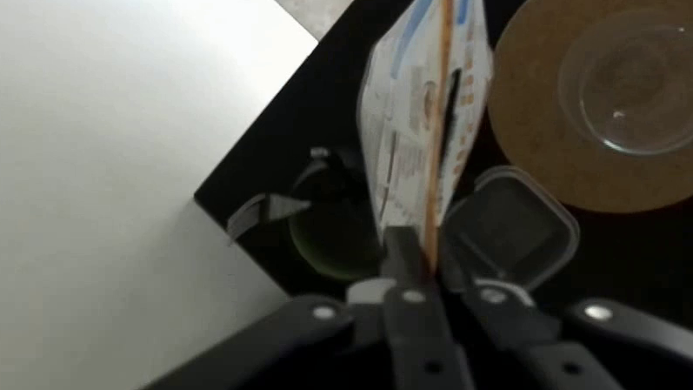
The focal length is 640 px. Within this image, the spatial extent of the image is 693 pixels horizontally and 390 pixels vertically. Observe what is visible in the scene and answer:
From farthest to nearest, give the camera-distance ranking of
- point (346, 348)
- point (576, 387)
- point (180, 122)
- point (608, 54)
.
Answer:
point (180, 122) > point (608, 54) > point (346, 348) > point (576, 387)

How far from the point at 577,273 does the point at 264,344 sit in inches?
17.71

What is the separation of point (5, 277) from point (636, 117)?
0.426 m

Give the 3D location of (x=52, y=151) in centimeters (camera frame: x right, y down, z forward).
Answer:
(-23.9, -3.6, 50.3)

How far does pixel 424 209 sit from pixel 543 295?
1.341ft

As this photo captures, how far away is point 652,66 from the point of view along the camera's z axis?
1.457 ft

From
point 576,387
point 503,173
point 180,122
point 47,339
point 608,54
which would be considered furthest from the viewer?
point 180,122

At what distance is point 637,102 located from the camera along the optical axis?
44.6 cm

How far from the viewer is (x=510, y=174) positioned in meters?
0.481

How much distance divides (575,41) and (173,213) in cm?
35.1

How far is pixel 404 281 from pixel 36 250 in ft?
1.172

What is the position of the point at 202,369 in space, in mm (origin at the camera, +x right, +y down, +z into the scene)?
(-23, 28, 102)

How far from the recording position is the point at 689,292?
493mm

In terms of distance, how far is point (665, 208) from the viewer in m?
0.484

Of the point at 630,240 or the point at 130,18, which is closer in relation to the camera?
the point at 630,240

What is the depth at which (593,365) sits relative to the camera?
0.333ft

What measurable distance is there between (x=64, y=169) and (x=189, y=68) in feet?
1.048

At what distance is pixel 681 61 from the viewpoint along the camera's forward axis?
17.54 inches

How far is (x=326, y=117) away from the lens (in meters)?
0.535

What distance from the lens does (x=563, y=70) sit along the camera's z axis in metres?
0.444

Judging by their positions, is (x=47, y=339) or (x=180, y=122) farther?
(x=180, y=122)

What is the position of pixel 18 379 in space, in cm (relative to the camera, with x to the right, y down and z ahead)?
(-18.4, 10.3, 34.5)

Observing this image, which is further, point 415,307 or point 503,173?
point 503,173
